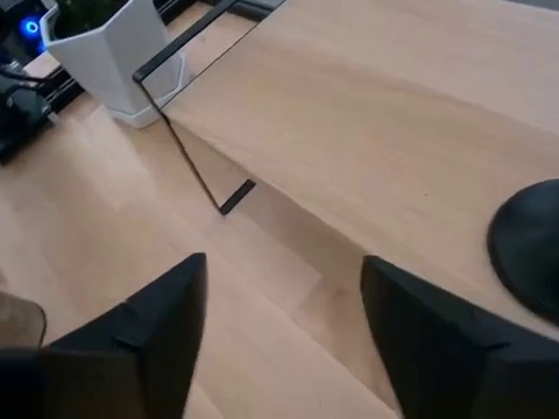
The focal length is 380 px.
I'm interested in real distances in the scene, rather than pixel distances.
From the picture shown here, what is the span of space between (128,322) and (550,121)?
0.721 feet

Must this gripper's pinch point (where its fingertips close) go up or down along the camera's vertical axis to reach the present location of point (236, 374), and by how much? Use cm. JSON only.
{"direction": "down", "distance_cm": 11.8}

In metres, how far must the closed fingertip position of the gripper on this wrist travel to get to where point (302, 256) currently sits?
0.24

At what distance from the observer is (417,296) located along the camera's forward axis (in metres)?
0.08

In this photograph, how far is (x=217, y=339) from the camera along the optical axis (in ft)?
1.07

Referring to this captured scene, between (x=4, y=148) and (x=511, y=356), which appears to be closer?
(x=511, y=356)

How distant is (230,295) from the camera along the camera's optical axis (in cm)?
34.6

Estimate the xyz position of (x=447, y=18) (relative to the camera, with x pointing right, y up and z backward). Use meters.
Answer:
(0.110, 0.126, -0.253)

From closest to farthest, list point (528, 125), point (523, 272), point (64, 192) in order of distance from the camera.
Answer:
point (523, 272) < point (528, 125) < point (64, 192)

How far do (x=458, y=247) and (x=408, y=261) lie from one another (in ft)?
0.07

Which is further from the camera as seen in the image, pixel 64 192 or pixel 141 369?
pixel 64 192

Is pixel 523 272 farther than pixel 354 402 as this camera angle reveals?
No

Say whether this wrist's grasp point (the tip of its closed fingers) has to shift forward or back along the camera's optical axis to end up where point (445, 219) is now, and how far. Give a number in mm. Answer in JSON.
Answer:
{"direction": "forward", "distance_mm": 73}

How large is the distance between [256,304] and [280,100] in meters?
0.18

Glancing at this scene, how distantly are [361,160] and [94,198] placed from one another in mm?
358

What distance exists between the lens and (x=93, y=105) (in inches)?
21.45

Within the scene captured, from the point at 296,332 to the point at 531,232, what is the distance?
0.20 m

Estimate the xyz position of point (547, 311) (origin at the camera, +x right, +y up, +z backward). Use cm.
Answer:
(10.3, -3.9, -15.3)

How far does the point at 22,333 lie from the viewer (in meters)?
0.34

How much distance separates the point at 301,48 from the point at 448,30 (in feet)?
0.32

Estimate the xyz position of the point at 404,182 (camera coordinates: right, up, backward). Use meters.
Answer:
(0.064, 0.014, -0.198)

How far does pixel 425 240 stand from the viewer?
18.0cm

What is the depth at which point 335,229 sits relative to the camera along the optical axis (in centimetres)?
19.3

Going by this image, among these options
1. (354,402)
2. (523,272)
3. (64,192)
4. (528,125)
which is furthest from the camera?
(64,192)

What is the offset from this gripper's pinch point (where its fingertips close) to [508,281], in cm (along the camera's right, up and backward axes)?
(9.1, -1.2, -5.2)

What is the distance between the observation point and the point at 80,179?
468 millimetres

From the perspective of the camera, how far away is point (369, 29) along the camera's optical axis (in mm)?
265
